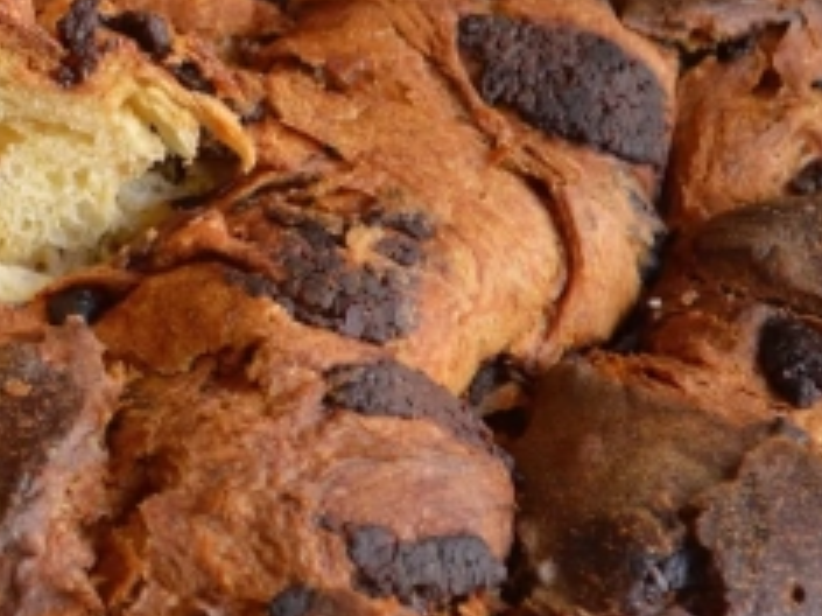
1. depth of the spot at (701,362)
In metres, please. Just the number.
0.464
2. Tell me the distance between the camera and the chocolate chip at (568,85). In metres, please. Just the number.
0.490
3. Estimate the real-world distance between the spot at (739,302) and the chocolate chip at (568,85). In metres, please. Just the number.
0.039
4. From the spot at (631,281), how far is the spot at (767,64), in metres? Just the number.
0.047
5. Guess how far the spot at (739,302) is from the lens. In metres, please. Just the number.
0.472
